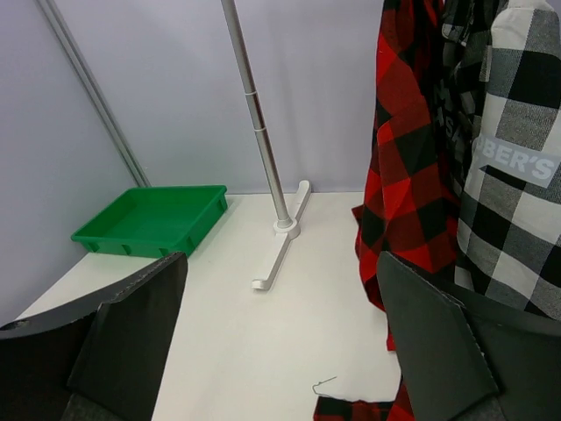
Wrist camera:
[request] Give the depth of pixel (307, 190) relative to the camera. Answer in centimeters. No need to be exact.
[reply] Maybe 87 centimeters.
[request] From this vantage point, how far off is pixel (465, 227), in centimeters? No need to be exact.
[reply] The camera is 37 centimeters from pixel (465, 227).
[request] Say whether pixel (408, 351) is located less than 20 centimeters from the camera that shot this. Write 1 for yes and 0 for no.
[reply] 1
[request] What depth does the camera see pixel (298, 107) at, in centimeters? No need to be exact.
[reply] The camera is 80 centimeters from pixel (298, 107).
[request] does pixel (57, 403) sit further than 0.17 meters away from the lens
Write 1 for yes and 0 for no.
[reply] 0
